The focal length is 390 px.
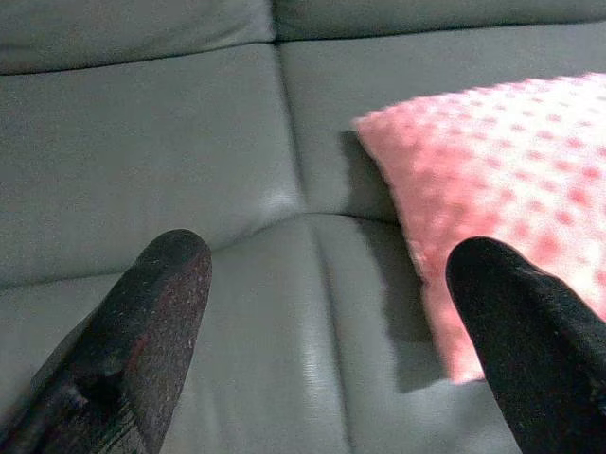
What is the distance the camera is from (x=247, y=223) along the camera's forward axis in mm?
370

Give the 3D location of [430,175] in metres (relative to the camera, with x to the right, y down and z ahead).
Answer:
(0.095, -0.042, 0.297)

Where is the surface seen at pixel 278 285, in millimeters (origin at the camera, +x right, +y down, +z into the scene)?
(-25, 49, 332)

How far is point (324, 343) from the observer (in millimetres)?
305

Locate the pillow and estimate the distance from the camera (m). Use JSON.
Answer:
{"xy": [511, 161], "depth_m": 0.280}

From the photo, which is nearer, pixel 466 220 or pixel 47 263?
pixel 466 220

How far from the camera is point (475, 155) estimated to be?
0.290m

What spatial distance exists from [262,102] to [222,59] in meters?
0.099

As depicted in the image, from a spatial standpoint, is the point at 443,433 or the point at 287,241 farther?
the point at 287,241

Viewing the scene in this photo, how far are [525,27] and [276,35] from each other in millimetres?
347

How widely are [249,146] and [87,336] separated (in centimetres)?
36.8

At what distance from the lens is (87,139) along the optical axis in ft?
1.343

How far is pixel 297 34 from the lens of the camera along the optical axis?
52.9 centimetres

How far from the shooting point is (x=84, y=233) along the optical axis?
0.357 m

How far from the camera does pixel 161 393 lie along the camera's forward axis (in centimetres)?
7.0

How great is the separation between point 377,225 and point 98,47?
0.402 m

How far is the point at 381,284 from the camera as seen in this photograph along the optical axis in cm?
32.8

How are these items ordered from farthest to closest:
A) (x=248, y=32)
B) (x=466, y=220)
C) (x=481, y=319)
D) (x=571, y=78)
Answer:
1. (x=248, y=32)
2. (x=571, y=78)
3. (x=466, y=220)
4. (x=481, y=319)
